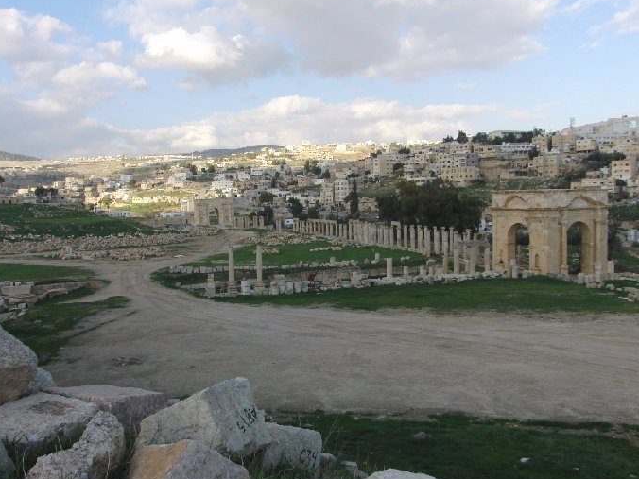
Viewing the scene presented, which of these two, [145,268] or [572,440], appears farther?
[145,268]

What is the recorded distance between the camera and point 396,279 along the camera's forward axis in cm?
2927

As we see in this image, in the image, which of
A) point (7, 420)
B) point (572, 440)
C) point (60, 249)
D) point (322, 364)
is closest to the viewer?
point (7, 420)

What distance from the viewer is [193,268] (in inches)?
1382

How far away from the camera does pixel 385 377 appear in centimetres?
1359

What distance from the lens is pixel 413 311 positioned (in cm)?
2244

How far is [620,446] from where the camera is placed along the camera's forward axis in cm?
947

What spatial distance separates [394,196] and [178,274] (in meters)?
33.1

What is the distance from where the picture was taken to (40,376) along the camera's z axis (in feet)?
23.1

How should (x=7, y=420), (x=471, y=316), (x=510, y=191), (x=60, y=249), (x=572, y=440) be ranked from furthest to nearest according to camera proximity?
(x=60, y=249)
(x=510, y=191)
(x=471, y=316)
(x=572, y=440)
(x=7, y=420)

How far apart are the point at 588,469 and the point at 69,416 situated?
7.00 m

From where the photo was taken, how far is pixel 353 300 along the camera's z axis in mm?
24744

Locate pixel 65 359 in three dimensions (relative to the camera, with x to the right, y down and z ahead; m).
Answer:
(-6.74, 3.19, 15.55)

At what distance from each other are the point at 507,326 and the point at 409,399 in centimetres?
860

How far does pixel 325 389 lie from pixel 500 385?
12.5 ft

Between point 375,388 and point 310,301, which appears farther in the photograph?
point 310,301

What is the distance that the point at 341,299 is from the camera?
2531 centimetres

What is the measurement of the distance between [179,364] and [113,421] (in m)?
10.3

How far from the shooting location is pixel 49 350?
16.4 m

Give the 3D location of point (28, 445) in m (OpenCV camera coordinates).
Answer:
(-2.55, 1.81, 5.11)

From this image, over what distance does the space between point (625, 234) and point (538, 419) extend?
53691 mm

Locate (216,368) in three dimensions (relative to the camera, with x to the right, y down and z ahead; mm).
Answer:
(-2521, 3186, 14446)
